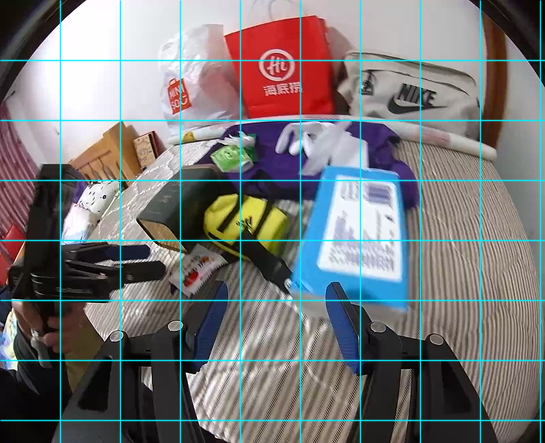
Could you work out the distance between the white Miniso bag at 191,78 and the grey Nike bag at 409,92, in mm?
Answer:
510
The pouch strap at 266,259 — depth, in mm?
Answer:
216
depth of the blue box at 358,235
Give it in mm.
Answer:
160
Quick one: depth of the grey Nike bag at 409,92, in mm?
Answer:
296
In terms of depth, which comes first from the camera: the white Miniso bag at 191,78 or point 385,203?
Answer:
point 385,203
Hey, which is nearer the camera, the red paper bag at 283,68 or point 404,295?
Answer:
point 404,295
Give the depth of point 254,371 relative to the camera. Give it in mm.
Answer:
160
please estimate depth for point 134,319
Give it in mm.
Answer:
213
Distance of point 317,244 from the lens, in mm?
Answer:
164
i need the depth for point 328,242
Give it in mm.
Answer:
162
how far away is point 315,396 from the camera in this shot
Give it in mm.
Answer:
137
